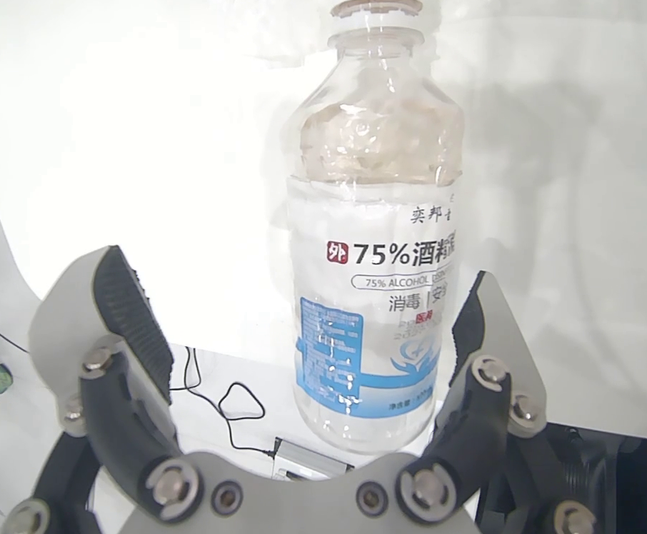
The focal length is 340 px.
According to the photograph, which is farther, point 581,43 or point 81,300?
point 581,43

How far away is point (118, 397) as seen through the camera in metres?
0.074

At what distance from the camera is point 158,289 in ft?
0.746

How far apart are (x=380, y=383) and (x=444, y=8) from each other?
0.456 feet

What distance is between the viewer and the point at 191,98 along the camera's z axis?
166 millimetres

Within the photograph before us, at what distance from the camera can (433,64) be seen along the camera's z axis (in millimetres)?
134

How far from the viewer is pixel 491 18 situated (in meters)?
0.123

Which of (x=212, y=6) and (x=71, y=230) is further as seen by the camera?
(x=71, y=230)

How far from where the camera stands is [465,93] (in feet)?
0.446

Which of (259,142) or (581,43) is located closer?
(581,43)

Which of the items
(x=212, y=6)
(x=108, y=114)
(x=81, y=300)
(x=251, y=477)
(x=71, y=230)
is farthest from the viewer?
(x=71, y=230)

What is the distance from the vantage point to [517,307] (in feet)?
0.547

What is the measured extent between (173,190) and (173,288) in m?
0.068

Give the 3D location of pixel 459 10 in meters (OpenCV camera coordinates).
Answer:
(0.051, -0.096, 0.124)

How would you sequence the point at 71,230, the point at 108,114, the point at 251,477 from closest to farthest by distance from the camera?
the point at 251,477, the point at 108,114, the point at 71,230

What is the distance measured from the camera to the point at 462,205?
154mm

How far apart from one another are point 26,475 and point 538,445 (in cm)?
302.5

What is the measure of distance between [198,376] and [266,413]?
0.874 feet

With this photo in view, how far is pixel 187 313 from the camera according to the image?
230 millimetres

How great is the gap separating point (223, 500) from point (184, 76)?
178mm

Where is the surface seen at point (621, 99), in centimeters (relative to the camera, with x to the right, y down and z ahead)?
(11.1, -6.2, 12.3)

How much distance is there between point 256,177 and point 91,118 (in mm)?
110

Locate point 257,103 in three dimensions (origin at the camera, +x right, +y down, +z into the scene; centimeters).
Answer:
(-3.1, -7.8, 15.9)
